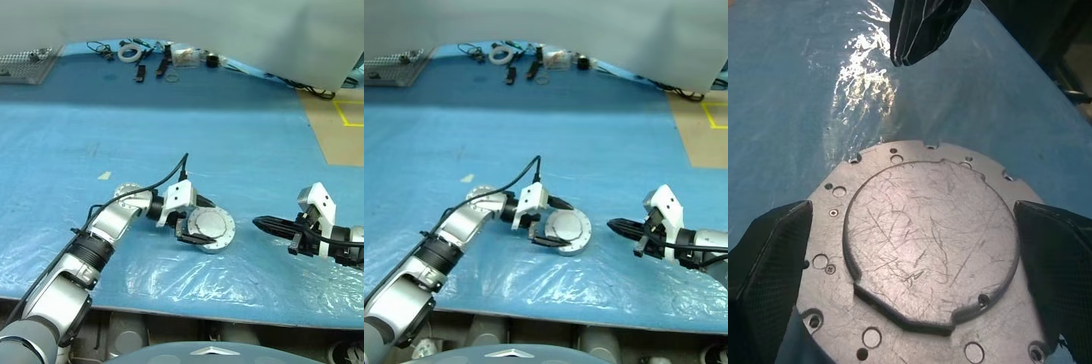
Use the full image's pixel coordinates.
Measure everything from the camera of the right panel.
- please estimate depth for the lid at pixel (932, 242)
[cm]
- 9.3cm.
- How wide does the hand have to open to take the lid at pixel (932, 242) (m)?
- 0.056m.
